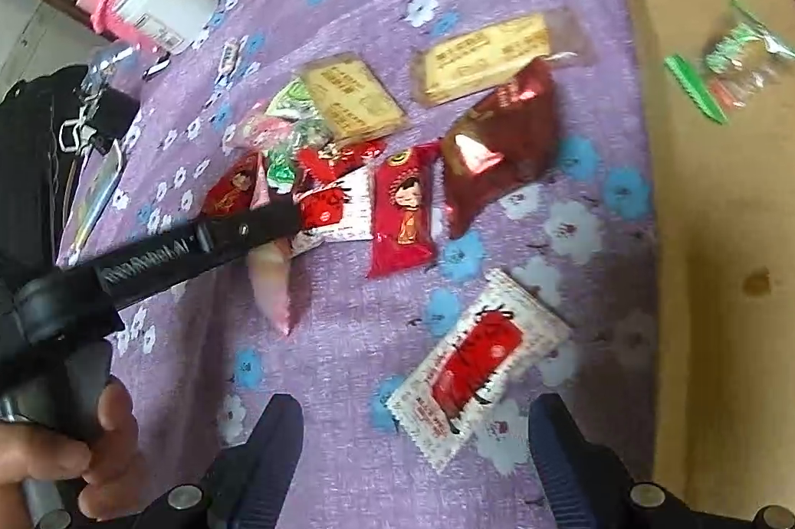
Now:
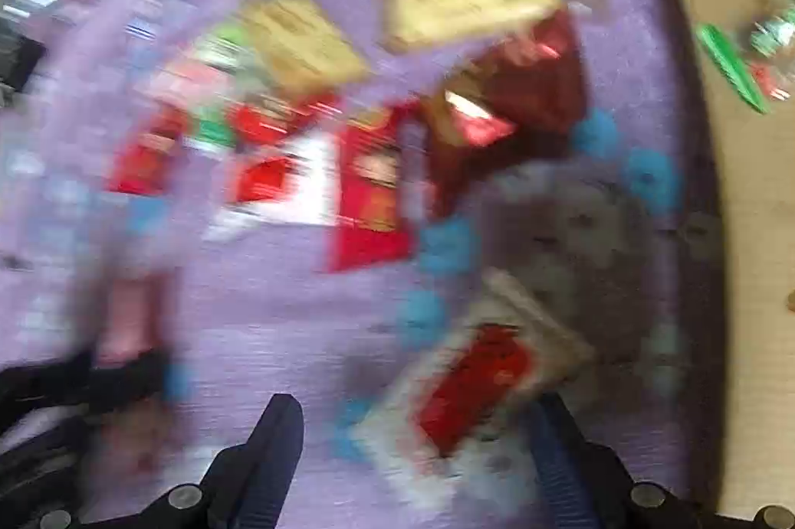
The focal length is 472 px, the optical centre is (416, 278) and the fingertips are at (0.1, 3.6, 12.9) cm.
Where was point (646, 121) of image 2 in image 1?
[625, 144]
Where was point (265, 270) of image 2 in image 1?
[322, 279]
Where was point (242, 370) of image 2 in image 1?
[305, 360]
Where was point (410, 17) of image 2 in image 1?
[435, 74]
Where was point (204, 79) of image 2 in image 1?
[278, 130]
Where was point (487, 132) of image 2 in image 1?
[481, 163]
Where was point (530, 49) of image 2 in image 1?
[514, 95]
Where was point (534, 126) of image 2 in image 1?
[514, 156]
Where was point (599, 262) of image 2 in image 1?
[581, 262]
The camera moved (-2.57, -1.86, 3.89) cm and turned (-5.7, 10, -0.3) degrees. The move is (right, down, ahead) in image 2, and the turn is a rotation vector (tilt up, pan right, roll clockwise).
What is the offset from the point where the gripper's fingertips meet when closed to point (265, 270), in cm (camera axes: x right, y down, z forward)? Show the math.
In image 1: (322, 279)
Lens distortion: small
With the camera's turn undone = (322, 279) rotated by (5.7, -10, 0.3) degrees = (232, 230)
Parallax in y = 230 - 270 = -40 px
Pixels from centre = 230 - 278 = -48 px
Depth = (focal length * move down - pixels from centre * move ahead) / parallax = (472 * (-1.86) - (-48) * 3.89) / (-40) = (-877.92 - (-186.72)) / (-40) = -691.2 / (-40) = 17.3 cm
Right of the camera: about -5.7 cm
Down from the camera: about -0.3 cm
From the fingertips = (right, down, depth) - fingertips = (-5.7, -0.3, 17.3) - (0.1, 3.6, 12.9) = (-5.8, -3.9, 4.4) cm
Would the fingertips close on that exact spot? no
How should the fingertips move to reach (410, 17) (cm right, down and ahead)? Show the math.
In image 1: (435, 74)
Lens distortion: noticeable, but triangulation still works here
With the camera's turn undone = (435, 74) rotated by (5.7, -10, 0.3) degrees = (352, 13)
Parallax in x = 352 - 410 = -58 px
Pixels from centre = 352 - 416 = -64 px
Depth = (focal length * move right - pixels from centre * move ahead) / parallax = (472 * (-2.57) - (-64) * 3.89) / (-58) = (-1213.04 - (-248.96)) / (-58) = -964.08 / (-58) = 16.6 cm
Right of the camera: about -0.2 cm
Down from the camera: about -10.3 cm
From the fingertips = (right, down, depth) - fingertips = (-0.2, -10.3, 16.6) - (0.1, 3.6, 12.9) = (-0.3, -13.9, 3.7) cm
Would the fingertips close on that exact spot? no
